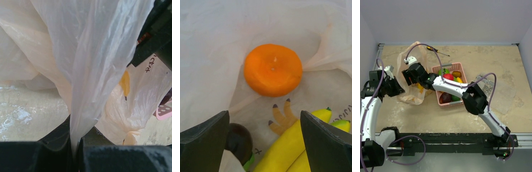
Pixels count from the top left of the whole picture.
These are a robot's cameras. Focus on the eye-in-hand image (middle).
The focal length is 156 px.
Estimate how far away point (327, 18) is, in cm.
28.0
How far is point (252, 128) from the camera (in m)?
0.245
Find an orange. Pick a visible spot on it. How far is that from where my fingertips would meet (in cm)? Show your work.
Where the fingertips would meet: pixel (264, 115), depth ≈ 14.8 cm
Orange: pixel (273, 75), depth ≈ 24.7 cm
Forward = object depth - fingertip depth = 24.7 - 14.8 = 9.9 cm
Right of the fingertips ≈ 1.3 cm
Down from the fingertips ≈ -4.7 cm
Straight-line distance = √(forward² + right² + down²) = √(9.9² + 1.3² + (-4.7)²) = 11.0 cm
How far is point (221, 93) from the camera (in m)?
0.262
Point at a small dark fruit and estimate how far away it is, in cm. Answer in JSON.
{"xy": [239, 141], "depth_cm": 19.3}
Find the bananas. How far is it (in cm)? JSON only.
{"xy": [290, 147], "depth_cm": 20.5}
